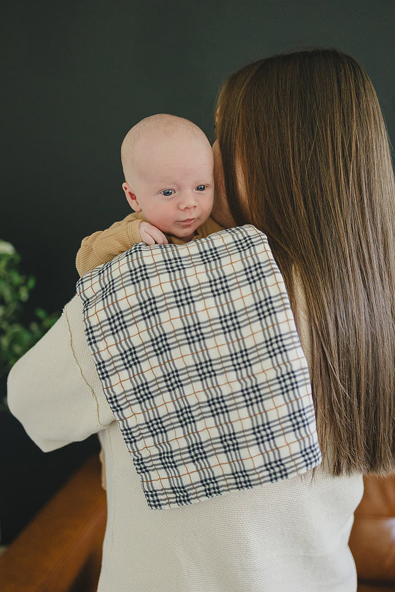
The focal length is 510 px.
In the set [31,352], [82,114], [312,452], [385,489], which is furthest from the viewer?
[82,114]

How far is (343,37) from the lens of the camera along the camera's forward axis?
1.50 metres

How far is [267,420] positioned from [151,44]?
4.63 ft

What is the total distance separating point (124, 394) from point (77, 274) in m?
1.27

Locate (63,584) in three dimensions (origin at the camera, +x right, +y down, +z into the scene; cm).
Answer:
(-32, 70, 121)

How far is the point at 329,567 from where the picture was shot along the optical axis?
80 cm

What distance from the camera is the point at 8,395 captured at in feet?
2.69

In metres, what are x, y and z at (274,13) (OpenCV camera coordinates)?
(0.23, -0.84, 1.53)

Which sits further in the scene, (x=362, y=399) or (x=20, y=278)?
(x=20, y=278)

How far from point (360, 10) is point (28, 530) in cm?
171

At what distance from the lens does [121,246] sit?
791 mm

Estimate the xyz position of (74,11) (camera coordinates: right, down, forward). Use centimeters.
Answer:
(-40, -91, 166)

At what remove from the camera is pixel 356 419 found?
73cm

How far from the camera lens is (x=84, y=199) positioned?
5.85 feet

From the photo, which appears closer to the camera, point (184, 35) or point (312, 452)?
point (312, 452)

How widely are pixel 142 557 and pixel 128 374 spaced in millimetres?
313

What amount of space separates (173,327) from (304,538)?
39cm

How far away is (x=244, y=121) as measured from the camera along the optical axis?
0.75 metres

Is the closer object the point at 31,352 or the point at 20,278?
the point at 31,352

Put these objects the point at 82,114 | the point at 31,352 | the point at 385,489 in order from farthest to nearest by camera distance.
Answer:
the point at 82,114, the point at 385,489, the point at 31,352

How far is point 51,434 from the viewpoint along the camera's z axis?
31.0 inches

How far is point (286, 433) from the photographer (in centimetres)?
61

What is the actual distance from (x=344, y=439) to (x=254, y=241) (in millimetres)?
326
